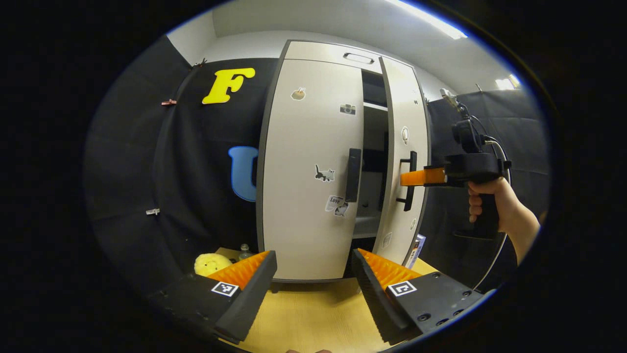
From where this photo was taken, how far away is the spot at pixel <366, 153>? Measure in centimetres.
73.9 centimetres
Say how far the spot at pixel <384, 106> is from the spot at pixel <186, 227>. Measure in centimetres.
136.2 centimetres
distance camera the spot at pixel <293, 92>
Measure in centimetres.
37.1 centimetres
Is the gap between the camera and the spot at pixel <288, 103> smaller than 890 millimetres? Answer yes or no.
yes
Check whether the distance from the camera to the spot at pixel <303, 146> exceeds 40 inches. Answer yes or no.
no
